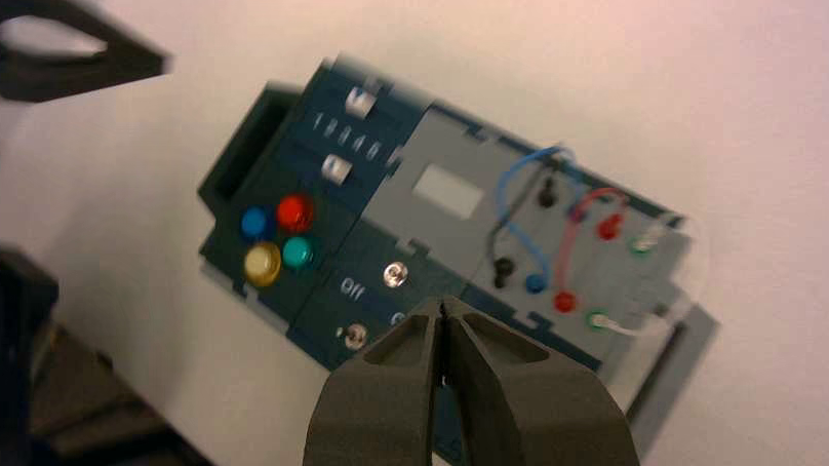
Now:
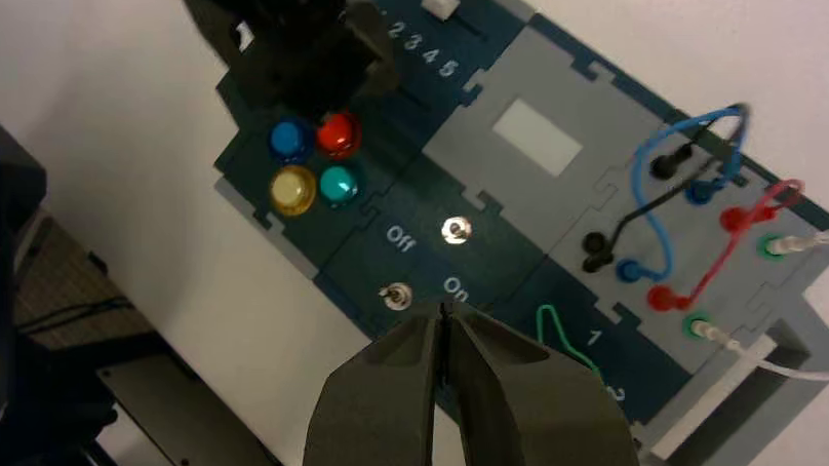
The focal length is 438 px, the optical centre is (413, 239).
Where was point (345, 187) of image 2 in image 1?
[303, 253]
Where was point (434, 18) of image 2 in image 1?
[356, 119]
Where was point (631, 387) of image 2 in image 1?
hidden
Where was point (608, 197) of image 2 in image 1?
[509, 228]
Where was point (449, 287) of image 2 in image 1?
[396, 321]
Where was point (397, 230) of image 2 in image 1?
[349, 281]
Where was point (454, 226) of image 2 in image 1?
[392, 271]
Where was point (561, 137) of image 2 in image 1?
[467, 187]
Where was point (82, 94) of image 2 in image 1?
[88, 214]
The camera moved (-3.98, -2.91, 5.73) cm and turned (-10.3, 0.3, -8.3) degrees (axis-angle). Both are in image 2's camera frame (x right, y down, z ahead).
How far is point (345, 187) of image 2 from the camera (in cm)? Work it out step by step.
Match in image 1: (303, 253)
Lens distortion: small
Without the rotation = (303, 253) rotated by (10.3, -0.3, 8.3) degrees = (304, 157)
Shift in x = 304 - 345 = -41 px
Pixels from centre = 304 - 413 = -109 px
Depth = (focal length * move right - pixels from centre * move ahead) / shift = (438 * (-3.98) - (-109) * 5.73) / (-41) = (-1743.24 - (-624.57)) / (-41) = -1118.67 / (-41) = 27.3 cm
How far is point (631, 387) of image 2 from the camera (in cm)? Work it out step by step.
Match in image 1: hidden, so can't triangulate
Depth by eye ≈ 23.8 cm
